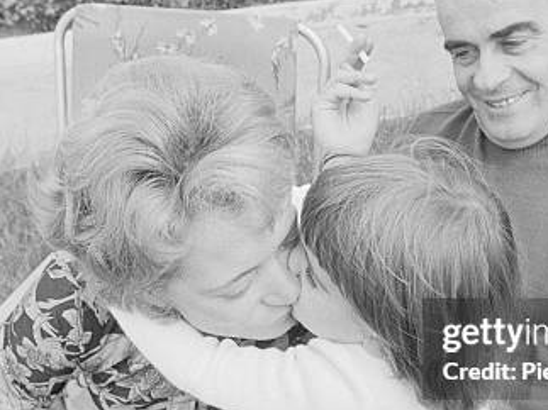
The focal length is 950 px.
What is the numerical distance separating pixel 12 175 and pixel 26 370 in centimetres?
159

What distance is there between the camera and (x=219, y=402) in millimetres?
1059

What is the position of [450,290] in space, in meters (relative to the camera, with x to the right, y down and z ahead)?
(0.18, 0.09, 0.93)

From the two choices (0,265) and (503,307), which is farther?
(0,265)

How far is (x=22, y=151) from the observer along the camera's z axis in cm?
279

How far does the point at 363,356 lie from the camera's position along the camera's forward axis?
101 centimetres

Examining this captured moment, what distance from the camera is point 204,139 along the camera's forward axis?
0.96 meters

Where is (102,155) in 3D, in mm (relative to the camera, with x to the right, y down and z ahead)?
(-169, -49, 953)

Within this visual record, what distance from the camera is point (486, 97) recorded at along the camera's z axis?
4.22 ft

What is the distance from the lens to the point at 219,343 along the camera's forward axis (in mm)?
1100

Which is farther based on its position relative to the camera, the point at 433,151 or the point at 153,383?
the point at 153,383

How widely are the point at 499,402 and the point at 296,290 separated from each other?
401mm

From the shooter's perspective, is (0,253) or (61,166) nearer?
(61,166)

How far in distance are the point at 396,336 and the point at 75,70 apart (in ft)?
3.64

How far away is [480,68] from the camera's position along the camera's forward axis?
4.13ft

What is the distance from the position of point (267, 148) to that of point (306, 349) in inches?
9.1

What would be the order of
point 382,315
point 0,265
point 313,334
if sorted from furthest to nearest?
1. point 0,265
2. point 313,334
3. point 382,315

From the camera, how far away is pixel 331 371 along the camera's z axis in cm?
101

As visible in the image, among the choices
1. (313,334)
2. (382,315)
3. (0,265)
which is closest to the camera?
(382,315)

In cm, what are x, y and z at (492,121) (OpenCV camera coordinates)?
(30, -12, 130)

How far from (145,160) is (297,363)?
11.1 inches

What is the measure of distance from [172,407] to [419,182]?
532 mm

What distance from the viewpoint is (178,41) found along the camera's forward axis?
1825 millimetres
